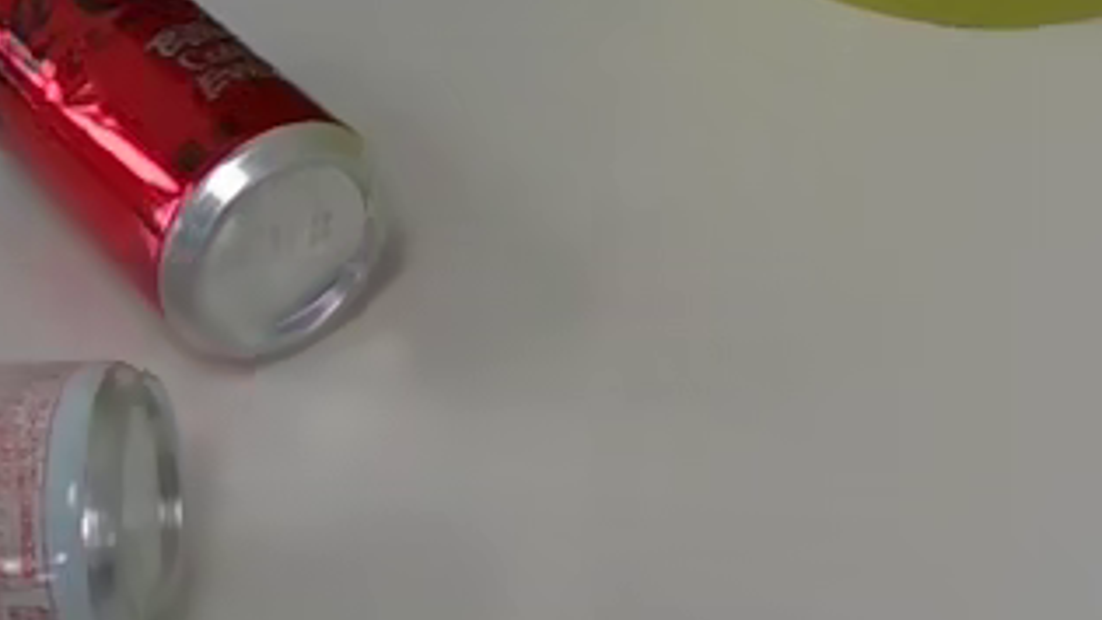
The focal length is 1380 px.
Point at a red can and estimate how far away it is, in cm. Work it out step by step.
Position in the image: (239, 211)
Edges: (69, 208), (237, 40)
Size in the image = √((237 - 69)² + (208 - 40)²) = 238 px
Real size ≈ 4.6 cm
Depth = focal length × real size / size in the image = 1380 × 4.6 / 238 = 26.7 cm
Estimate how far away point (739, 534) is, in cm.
26.1
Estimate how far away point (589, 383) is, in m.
0.283
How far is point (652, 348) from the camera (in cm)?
28.8
